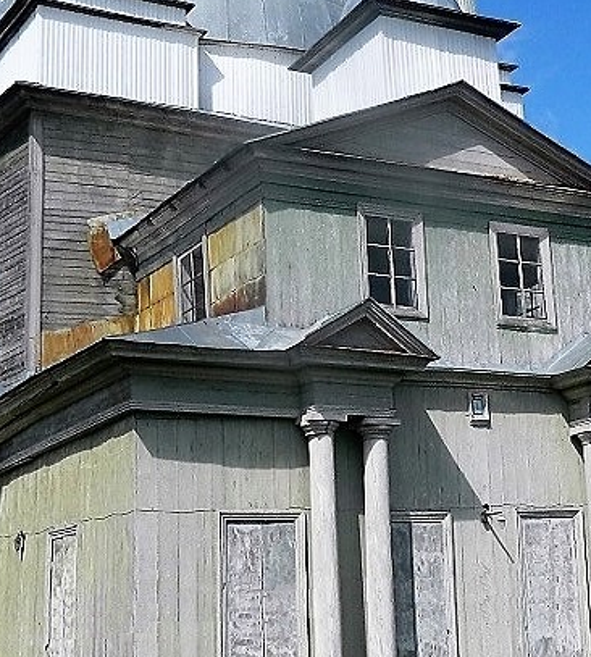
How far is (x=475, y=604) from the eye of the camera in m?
14.5

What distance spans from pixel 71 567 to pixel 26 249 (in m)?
5.40

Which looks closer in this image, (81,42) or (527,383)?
(527,383)

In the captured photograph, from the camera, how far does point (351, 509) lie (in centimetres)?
1345

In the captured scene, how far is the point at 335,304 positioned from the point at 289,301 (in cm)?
56

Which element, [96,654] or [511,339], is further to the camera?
[511,339]

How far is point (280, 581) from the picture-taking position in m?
13.0

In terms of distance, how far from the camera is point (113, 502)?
1287 cm

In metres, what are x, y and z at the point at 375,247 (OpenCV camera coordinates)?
(0.89, -0.91, 14.93)

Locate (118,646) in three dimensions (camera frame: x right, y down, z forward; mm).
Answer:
(-1675, 3004, 12477)

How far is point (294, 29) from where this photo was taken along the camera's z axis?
21.8 meters

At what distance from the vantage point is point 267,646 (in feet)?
42.0

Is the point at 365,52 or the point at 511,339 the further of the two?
the point at 365,52

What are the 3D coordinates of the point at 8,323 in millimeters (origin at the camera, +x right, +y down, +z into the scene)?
(-3942, -65, 17896)

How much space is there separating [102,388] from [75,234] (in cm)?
493

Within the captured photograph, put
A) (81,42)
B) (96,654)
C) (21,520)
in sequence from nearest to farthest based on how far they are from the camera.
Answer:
(96,654) < (21,520) < (81,42)

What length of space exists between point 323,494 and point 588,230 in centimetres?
570

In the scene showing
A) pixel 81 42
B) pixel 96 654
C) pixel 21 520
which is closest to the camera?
pixel 96 654

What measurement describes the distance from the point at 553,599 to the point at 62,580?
17.8 feet

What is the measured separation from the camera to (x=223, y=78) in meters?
20.4

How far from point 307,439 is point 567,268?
4.81m

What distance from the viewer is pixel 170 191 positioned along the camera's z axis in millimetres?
18730

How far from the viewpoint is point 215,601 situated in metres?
12.7
